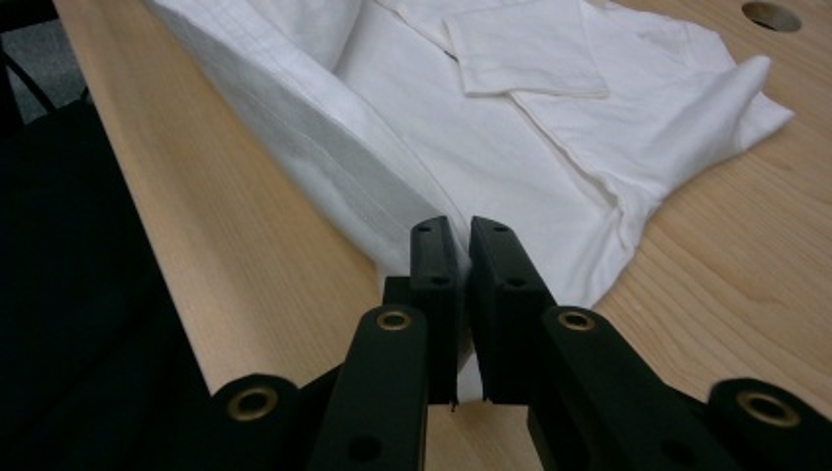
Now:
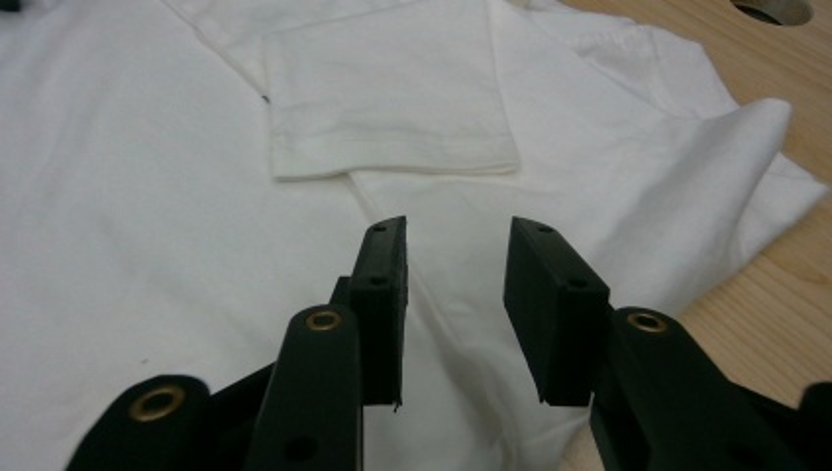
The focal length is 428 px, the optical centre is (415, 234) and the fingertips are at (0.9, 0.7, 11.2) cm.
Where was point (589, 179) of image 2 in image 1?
[650, 102]
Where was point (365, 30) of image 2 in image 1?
[506, 16]
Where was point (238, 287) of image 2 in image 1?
[457, 143]
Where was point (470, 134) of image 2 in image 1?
[577, 76]
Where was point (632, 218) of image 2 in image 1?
[677, 119]
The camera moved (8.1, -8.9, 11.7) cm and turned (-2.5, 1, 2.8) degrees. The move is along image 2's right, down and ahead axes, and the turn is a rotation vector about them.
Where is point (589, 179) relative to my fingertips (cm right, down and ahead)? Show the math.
Match in image 1: (650, 102)
Lens distortion: small
With the camera's turn undone = (650, 102) rotated by (2.5, -1, -2.8) degrees = (637, 71)
Shift in y = 71 − 179 = -108 px
Pixels from centre = 71 − 234 = -163 px
Depth = (focal length × move down − pixels from centre × move ahead) / shift = (428 × (-8.9) − (-163) × 11.7) / (-108) = (-3809.2 − (-1907.1)) / (-108) = -1902.1 / (-108) = 17.6 cm
Right of the camera = (x − centre x) × depth / focal length = (589 − 415) × 17.6 / 428 = 7.2 cm
Down from the camera = (y − centre y) × depth / focal length = (179 − 234) × 17.6 / 428 = -2.3 cm
Offset = (right, down, depth) − fingertips = (7.2, -2.3, 17.6) − (0.9, 0.7, 11.2) = (6.3, -3.0, 6.4) cm
Between the fingers? no
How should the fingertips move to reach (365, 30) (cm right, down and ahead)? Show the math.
Match in image 1: (506, 16)
Lens distortion: small
With the camera's turn undone = (506, 16) rotated by (2.5, -1, -2.8) degrees = (489, -11)
Shift in x = 489 − 365 = 124 px
Pixels from centre = 489 − 415 = 74 px
Depth = (focal length × move right − pixels from centre × move ahead) / shift = (428 × 8.1 − 74 × 11.7) / 124 = (3466.8 − 865.8) / 124 = 2601 / 124 = 21.0 cm
Right of the camera = (x − centre x) × depth / focal length = (365 − 415) × 21.0 / 428 = -2.5 cm
Down from the camera = (y − centre y) × depth / focal length = (30 − 234) × 21.0 / 428 = -10.0 cm
Offset = (right, down, depth) − fingertips = (-2.5, -10.0, 21.0) − (0.9, 0.7, 11.2) = (-3.4, -10.7, 9.8) cm
Between the fingers? no
